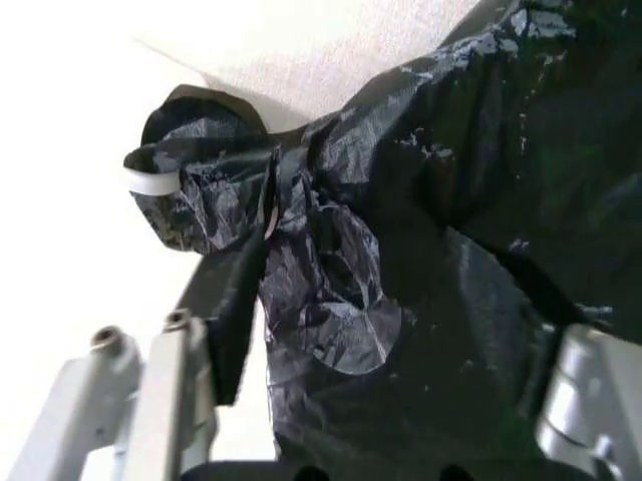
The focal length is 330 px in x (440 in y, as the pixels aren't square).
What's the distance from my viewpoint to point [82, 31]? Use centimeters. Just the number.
13.7
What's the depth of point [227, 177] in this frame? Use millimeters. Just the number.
124
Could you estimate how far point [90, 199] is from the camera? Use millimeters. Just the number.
173
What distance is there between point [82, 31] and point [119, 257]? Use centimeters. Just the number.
9.2
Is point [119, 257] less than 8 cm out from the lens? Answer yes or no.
no
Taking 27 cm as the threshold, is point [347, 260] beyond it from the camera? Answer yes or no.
no
